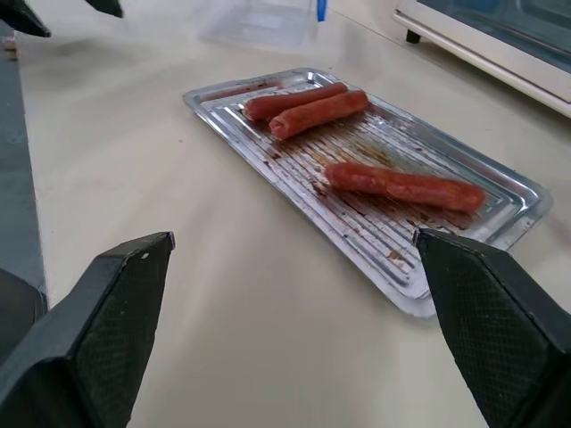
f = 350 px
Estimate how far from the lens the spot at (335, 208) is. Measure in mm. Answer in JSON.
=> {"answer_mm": 204}
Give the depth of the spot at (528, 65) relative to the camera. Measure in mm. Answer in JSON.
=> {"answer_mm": 318}
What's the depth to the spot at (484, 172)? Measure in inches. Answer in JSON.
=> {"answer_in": 9.2}
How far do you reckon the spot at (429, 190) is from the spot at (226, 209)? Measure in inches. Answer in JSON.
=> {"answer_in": 4.5}
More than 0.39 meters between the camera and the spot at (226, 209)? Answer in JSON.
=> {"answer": false}
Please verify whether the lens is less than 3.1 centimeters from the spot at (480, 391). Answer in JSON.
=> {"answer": false}
